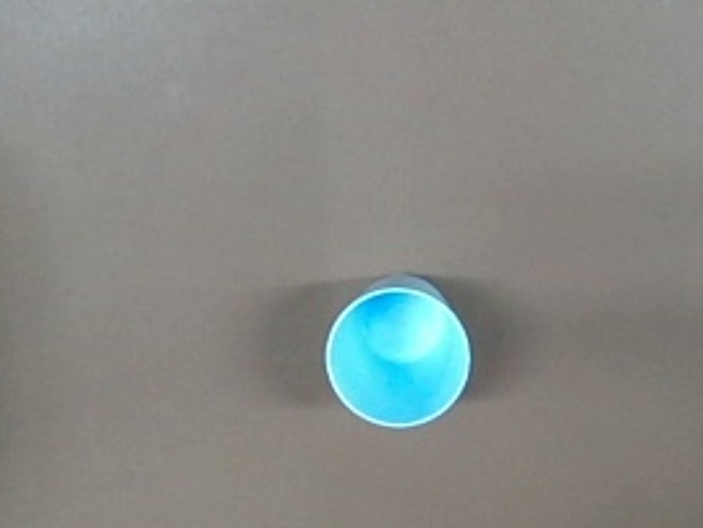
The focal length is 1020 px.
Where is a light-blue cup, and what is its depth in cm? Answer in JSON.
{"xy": [398, 351], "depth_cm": 61.5}
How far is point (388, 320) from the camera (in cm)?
61.2
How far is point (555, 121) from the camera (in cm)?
60.2
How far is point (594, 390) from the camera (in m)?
0.63
